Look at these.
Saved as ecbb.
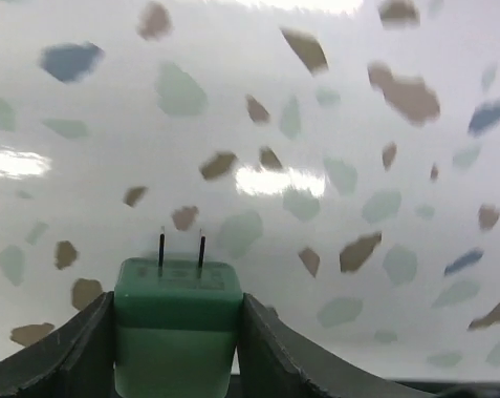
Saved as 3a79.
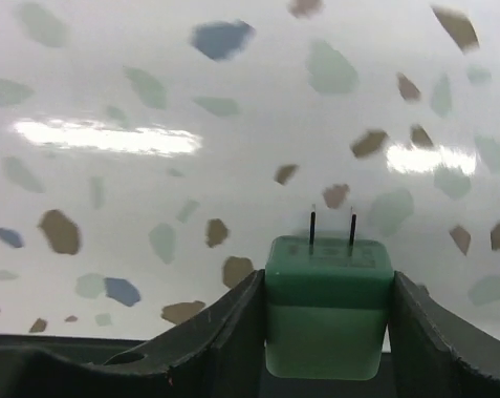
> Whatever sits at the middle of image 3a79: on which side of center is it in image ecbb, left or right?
left
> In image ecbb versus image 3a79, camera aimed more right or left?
right
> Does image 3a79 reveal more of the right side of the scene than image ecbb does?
no
